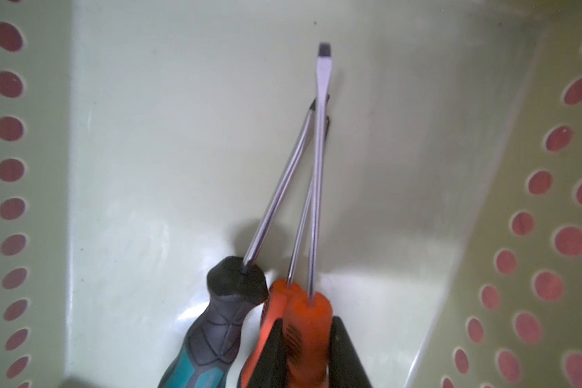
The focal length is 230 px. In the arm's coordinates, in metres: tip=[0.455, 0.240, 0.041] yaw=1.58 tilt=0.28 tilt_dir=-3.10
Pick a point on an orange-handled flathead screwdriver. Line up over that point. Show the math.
Orange-handled flathead screwdriver: at (307, 340)
Going straight down, the gripper lands at: (312, 332)
Offset right in the picture ≈ -0.002 m
Offset up in the picture ≈ 0.011 m (measured parallel to the ground, though from here the point appears below the landing spot)
Picture right, in the arm's axes = (cos(yaw), sin(yaw)) = (cos(1.58), sin(1.58)) = (-0.009, 1.000)
Picture up, in the arm's axes = (-sin(yaw), cos(yaw)) = (-1.000, -0.009)
Move = offset right * picture right + offset up * picture up = -0.002 * (-0.009, 1.000) + 0.011 * (-1.000, -0.009) = (-0.011, -0.002) m
Target = tip + move = (0.455, 0.240) + (-0.011, -0.002) = (0.444, 0.238) m
Length of the move = sqrt((-0.011)^2 + (-0.002)^2) = 0.011 m
Lined up to begin with (within 0.02 m)? 0.011 < 0.02, so yes
